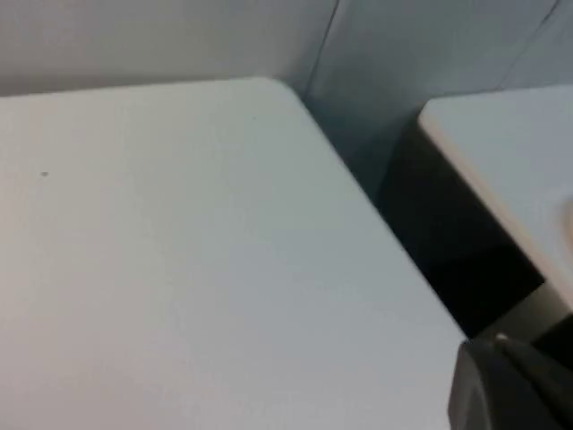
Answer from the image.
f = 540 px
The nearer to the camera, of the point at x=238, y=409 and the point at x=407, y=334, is the point at x=238, y=409.
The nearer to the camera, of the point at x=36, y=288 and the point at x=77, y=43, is the point at x=36, y=288.
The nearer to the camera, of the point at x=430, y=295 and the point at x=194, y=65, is the point at x=430, y=295.
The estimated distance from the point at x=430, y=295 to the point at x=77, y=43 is 46.2 centimeters.
